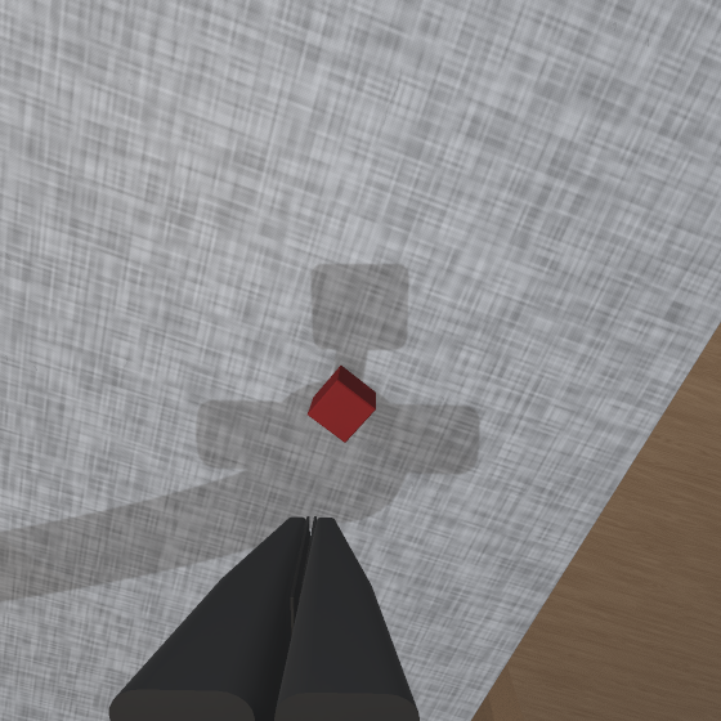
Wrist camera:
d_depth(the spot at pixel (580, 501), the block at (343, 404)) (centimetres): 3.8
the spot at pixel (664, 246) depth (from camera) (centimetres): 18.3
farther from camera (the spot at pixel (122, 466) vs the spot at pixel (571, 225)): spot at pixel (122, 466)
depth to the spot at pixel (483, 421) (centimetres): 21.2
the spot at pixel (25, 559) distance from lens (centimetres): 24.7
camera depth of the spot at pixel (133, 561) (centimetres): 24.6
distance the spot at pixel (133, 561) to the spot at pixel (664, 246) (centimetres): 32.6
